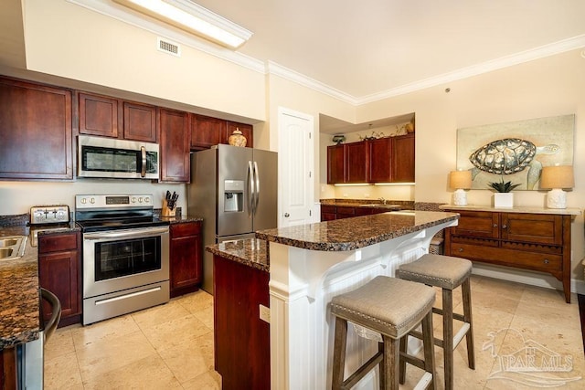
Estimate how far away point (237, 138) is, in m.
3.597
